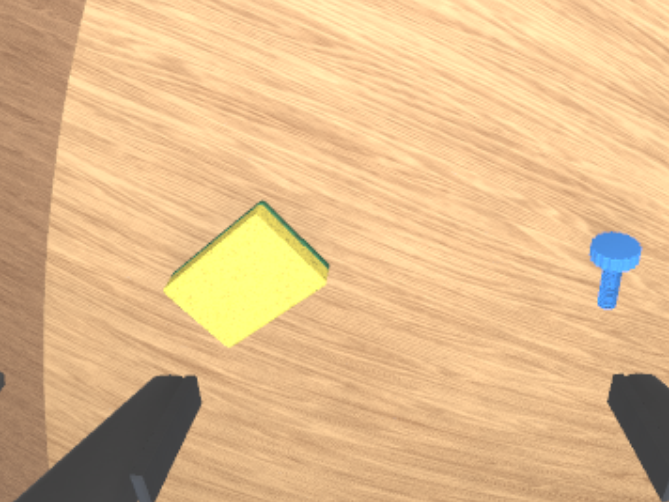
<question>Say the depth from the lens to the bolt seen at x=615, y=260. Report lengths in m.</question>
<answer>roughly 0.348 m</answer>
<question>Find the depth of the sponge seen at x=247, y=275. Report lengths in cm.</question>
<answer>roughly 40.2 cm</answer>
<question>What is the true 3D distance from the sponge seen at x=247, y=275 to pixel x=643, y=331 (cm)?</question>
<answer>roughly 33.7 cm</answer>
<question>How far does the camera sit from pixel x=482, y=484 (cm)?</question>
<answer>roughly 56.5 cm</answer>
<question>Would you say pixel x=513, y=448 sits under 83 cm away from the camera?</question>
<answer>yes</answer>
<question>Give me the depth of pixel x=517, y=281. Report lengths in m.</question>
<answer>roughly 0.408 m</answer>
